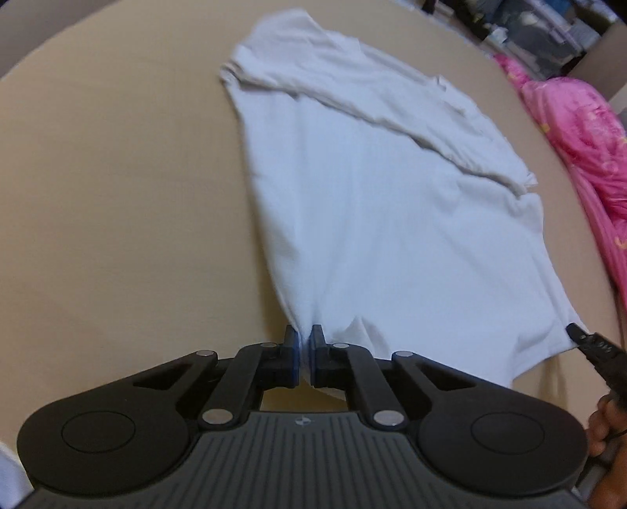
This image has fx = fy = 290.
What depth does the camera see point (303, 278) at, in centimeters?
16.4cm

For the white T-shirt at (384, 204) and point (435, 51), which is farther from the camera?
point (435, 51)

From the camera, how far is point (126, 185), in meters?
0.184m

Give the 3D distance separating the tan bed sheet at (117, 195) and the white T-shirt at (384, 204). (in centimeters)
20.8cm

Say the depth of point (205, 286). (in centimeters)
17.7cm

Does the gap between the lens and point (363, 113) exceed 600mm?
no

